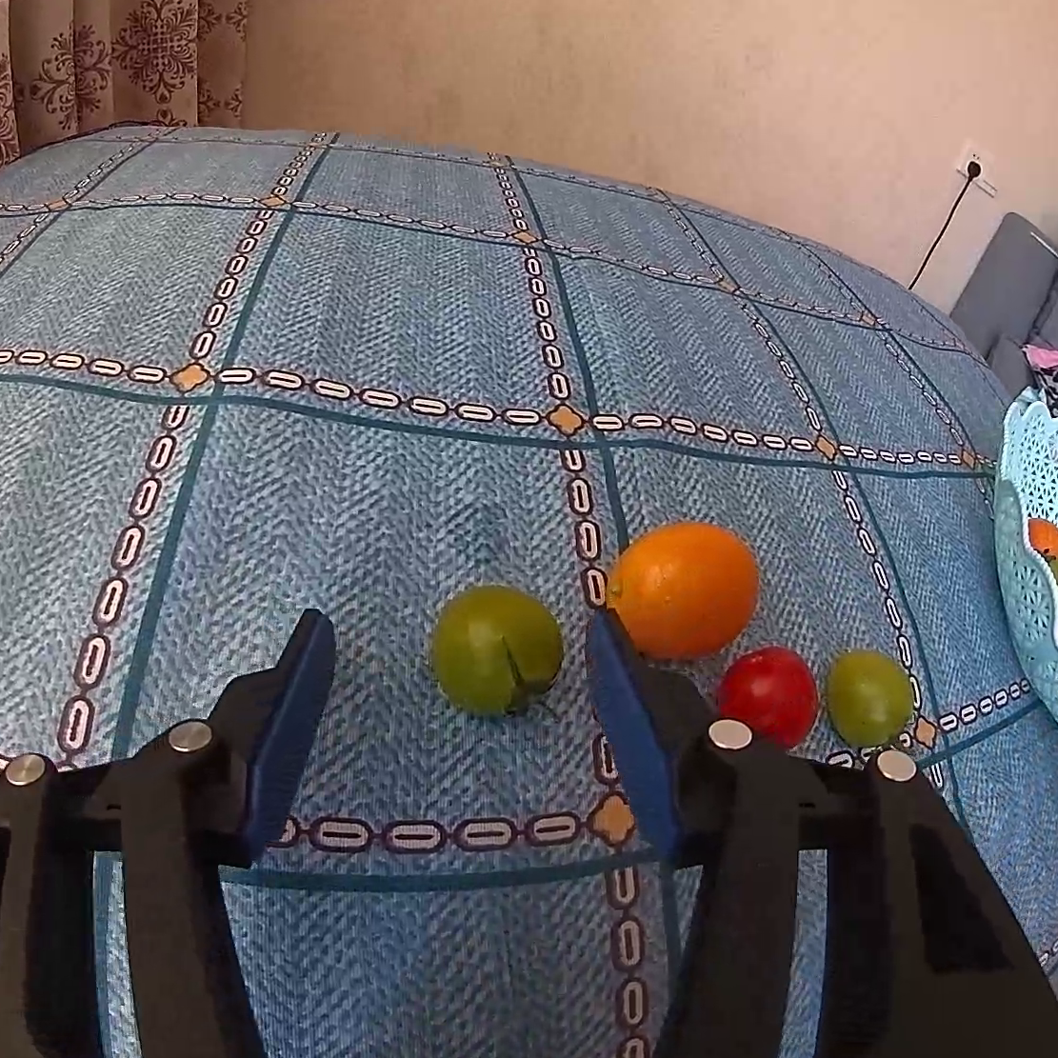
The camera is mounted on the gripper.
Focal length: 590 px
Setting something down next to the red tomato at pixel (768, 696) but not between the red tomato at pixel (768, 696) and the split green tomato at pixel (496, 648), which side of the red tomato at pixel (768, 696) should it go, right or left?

right

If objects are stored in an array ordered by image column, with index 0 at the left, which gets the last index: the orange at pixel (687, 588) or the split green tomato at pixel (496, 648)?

the orange

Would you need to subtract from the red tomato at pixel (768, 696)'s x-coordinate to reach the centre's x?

yes

